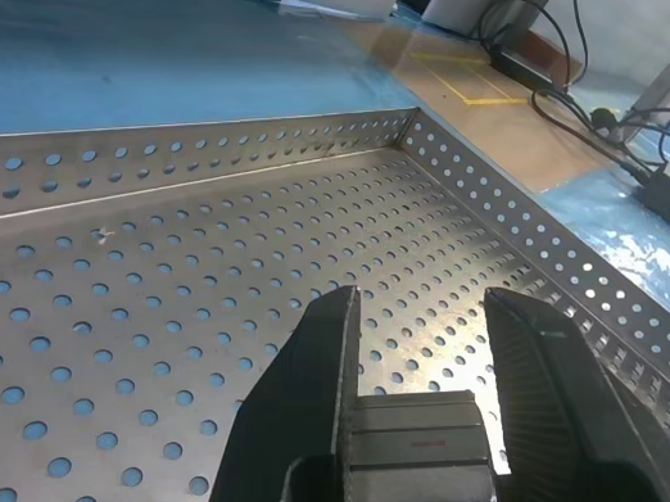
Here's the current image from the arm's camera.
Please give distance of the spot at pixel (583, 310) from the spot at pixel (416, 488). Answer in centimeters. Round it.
33 centimeters.
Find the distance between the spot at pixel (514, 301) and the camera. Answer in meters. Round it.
0.09 meters.
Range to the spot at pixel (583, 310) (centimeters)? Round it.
35 centimeters.
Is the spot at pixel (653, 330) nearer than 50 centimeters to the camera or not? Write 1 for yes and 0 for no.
1
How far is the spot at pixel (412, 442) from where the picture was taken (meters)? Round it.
0.08 meters.
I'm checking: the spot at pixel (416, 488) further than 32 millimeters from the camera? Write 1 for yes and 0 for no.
1
